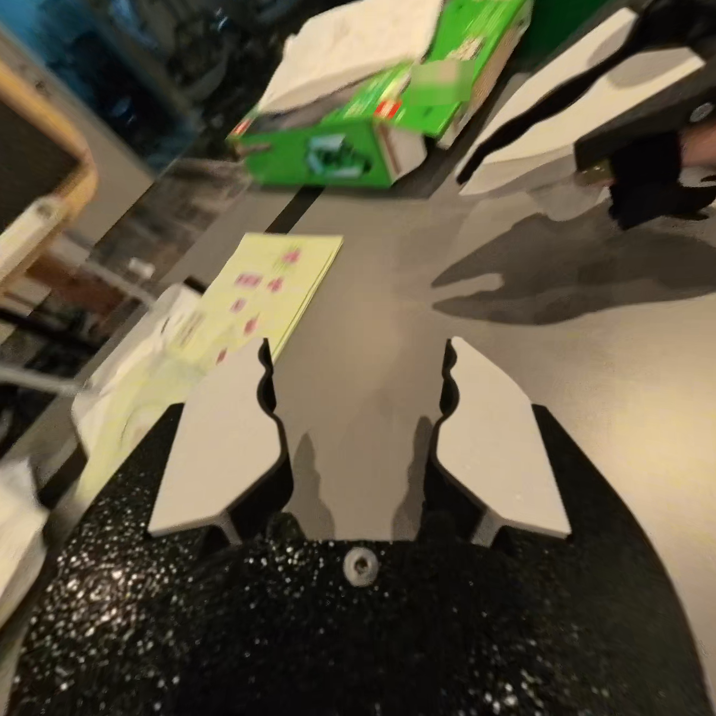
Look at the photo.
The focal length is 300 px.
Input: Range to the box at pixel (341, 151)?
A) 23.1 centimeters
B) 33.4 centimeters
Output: B) 33.4 centimeters
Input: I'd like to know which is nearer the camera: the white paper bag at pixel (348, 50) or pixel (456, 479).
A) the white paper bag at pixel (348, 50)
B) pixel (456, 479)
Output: B) pixel (456, 479)
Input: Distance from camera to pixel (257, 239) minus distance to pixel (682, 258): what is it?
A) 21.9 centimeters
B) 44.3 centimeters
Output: A) 21.9 centimeters
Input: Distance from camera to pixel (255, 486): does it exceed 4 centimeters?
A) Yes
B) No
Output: A) Yes
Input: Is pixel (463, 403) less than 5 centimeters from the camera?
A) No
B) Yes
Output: A) No
